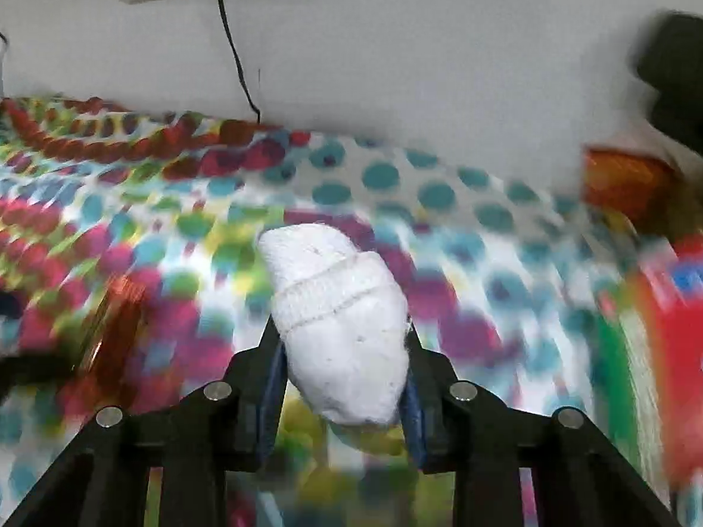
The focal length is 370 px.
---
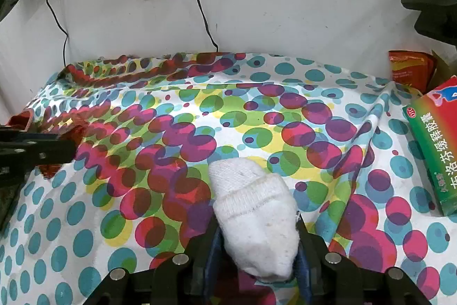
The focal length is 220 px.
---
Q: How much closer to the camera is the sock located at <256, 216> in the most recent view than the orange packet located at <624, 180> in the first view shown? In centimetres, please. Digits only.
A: 11.5
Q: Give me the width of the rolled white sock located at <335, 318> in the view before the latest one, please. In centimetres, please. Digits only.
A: 3.5
